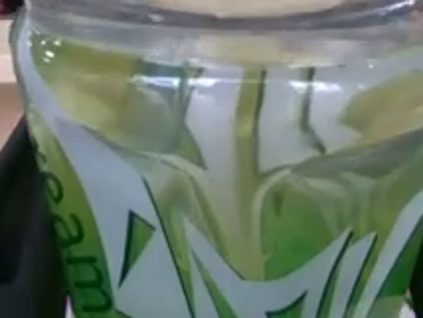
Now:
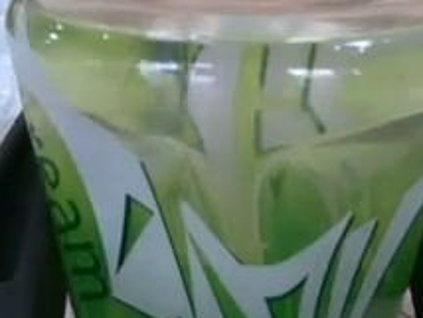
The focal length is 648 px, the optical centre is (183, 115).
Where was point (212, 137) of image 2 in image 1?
moved
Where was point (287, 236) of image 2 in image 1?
moved
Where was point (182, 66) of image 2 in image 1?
moved
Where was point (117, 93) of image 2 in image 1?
moved
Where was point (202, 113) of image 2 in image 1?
moved
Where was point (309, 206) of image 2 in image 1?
moved
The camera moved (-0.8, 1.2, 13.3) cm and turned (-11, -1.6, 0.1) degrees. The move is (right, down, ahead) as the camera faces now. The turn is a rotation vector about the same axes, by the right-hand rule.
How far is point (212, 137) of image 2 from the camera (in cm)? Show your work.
Same point in image 1: it moved, so can't triangulate
Estimated depth ≈ 7.5 cm
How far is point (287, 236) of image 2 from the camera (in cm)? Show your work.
Same point in image 1: it moved, so can't triangulate
Estimated depth ≈ 8.0 cm
